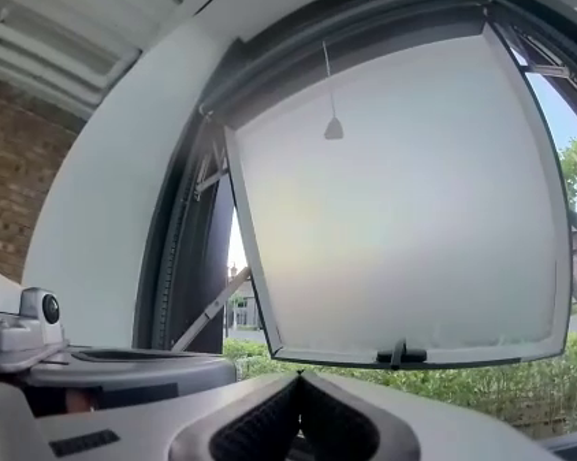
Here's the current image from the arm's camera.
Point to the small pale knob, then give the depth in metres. 334,129, 0.494 m
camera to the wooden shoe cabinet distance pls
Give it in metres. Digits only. not in frame
